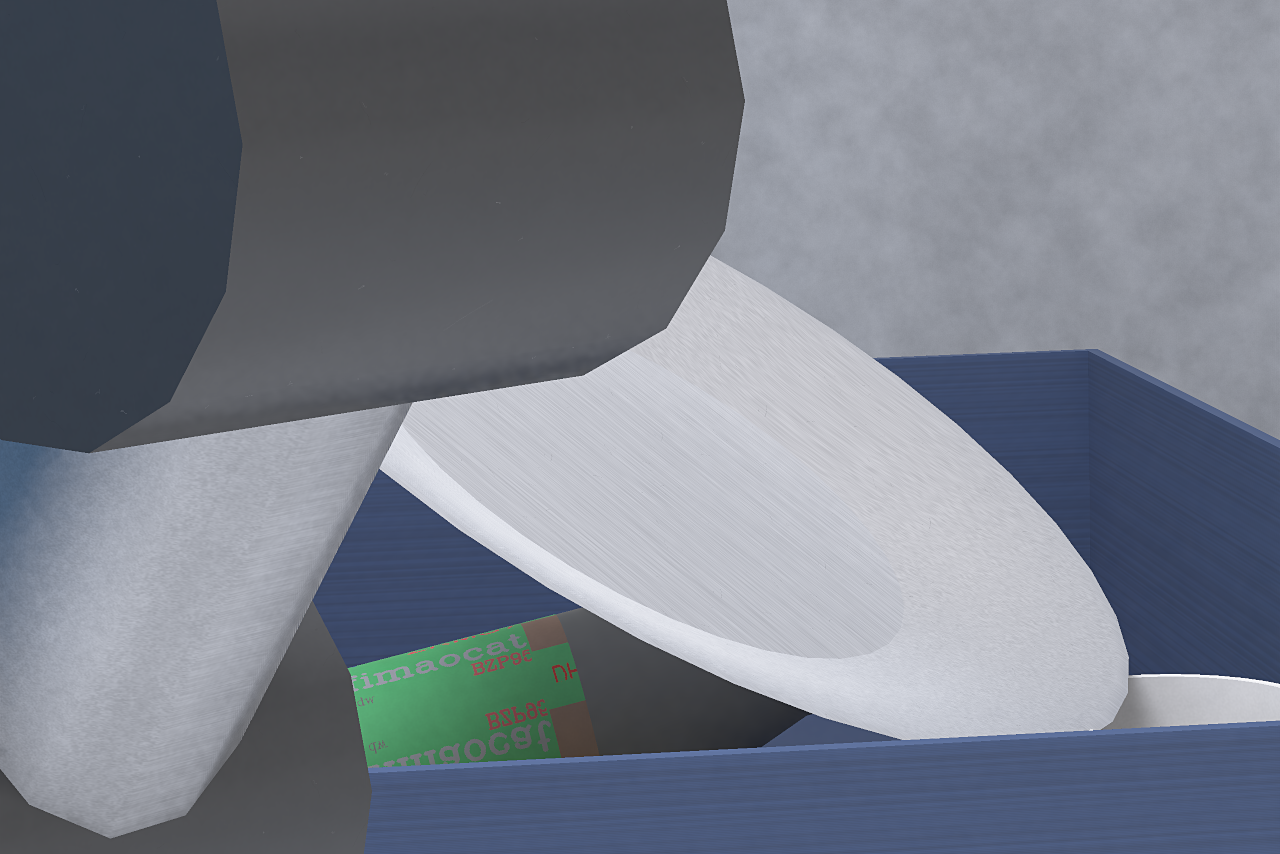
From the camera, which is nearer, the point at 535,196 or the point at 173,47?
the point at 173,47

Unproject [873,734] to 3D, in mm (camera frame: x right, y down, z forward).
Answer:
(79, 104, 1265)

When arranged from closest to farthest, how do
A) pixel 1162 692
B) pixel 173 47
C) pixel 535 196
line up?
pixel 173 47 → pixel 535 196 → pixel 1162 692

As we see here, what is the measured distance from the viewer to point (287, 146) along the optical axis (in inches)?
15.78

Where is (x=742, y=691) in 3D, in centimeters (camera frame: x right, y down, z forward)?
(2.9, 7.4, 104.5)

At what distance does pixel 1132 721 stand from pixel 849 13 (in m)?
3.21

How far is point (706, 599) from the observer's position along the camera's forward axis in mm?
896

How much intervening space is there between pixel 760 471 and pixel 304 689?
0.48 m

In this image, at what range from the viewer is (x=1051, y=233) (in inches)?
161.41

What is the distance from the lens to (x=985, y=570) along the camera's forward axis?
98.4cm

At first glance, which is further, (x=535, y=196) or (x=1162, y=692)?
(x=1162, y=692)

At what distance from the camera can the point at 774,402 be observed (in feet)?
3.36

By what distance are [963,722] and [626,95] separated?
459 millimetres

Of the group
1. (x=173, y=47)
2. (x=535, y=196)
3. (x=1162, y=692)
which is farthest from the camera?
(x=1162, y=692)

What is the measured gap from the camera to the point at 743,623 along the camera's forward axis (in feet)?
2.94

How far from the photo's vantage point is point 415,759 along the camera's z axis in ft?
3.37

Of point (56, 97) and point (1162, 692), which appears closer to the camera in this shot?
point (56, 97)

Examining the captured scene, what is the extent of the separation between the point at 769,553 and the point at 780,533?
1.6 centimetres

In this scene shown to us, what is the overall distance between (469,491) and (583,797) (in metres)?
0.17

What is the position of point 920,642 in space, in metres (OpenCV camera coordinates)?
(0.070, 0.054, 0.936)

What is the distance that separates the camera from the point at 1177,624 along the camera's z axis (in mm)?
1229

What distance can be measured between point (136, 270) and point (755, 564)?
52.9 cm

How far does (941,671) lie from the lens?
3.013 ft
